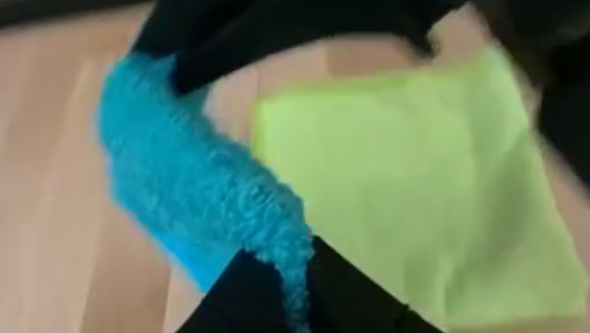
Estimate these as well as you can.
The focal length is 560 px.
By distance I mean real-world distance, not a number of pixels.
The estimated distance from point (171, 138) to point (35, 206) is 267 millimetres.
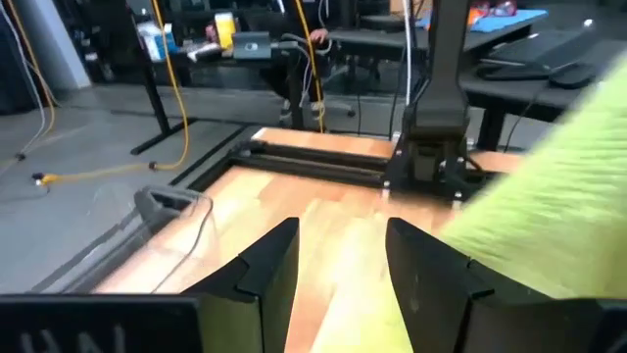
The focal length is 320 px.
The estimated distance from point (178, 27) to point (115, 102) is 2400 millimetres.
